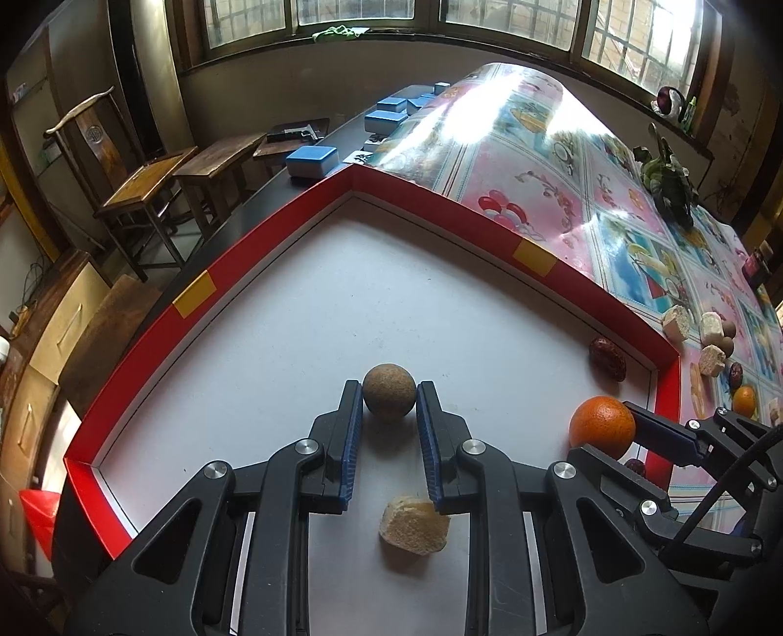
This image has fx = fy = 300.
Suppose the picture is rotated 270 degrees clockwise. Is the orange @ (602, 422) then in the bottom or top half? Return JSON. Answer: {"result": "top"}
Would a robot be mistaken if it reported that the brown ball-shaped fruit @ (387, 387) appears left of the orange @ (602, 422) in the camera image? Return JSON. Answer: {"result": "no"}
